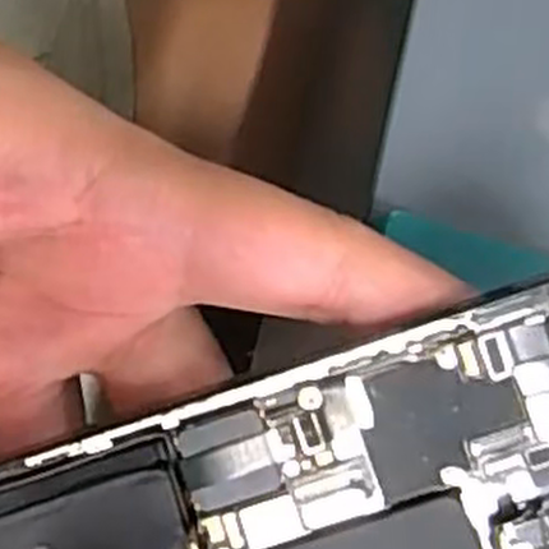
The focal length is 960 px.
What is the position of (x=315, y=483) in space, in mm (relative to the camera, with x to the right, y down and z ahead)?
(7, 35, 176)

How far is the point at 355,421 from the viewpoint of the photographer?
0.175 metres

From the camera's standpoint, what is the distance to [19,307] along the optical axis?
0.617 ft

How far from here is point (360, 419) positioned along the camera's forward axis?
17.5 centimetres

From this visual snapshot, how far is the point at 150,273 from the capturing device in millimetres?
172

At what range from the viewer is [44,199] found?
15.9cm

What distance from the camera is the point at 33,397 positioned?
0.190 metres

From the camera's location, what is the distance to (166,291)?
177mm

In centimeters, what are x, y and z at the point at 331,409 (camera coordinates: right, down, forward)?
(0.9, 2.3, 17.5)

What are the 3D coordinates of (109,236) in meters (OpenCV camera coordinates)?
(-0.029, -0.007, 0.166)

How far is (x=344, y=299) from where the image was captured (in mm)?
177

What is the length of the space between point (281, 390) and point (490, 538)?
43 mm

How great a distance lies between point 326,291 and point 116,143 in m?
0.046

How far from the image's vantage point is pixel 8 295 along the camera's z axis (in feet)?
0.618

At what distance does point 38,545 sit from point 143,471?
0.88 inches

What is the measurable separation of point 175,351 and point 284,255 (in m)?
0.030
